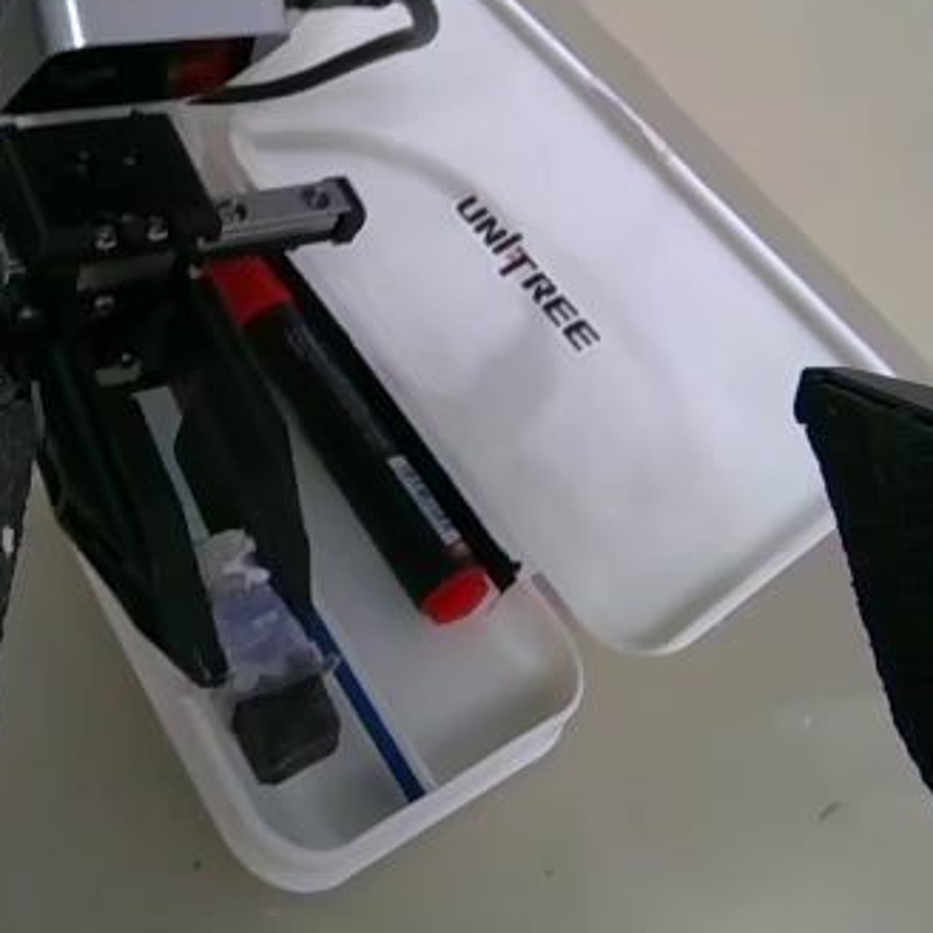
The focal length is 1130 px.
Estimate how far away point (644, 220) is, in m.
0.281
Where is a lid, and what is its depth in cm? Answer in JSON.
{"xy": [581, 325], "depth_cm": 27.7}
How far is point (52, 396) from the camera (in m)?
0.203
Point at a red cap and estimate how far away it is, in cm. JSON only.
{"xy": [459, 595], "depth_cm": 25.8}
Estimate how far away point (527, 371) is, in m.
0.281
